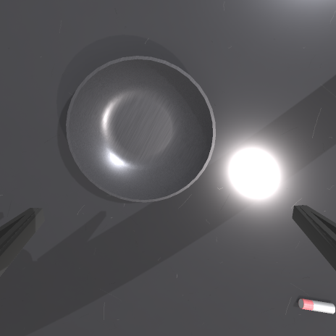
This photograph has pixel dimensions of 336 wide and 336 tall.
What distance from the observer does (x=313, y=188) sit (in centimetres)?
36.0

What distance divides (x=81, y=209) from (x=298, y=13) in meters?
0.34

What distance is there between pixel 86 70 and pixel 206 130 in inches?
5.80

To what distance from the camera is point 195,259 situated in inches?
15.77

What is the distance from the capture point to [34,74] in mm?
312

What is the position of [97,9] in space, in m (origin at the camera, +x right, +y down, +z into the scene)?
(-0.072, -0.162, 0.289)

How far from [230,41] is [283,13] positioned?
60 mm

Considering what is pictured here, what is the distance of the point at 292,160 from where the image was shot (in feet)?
1.14

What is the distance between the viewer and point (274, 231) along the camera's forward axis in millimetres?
383

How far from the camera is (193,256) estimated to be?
399 millimetres

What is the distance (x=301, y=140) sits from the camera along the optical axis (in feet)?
1.11

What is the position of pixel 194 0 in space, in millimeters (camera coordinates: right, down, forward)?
(27, -169, 286)

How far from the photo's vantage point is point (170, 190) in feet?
1.07

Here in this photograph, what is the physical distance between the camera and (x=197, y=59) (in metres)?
0.30

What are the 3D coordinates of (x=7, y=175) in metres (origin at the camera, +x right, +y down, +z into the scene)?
(-0.201, 0.010, 0.355)
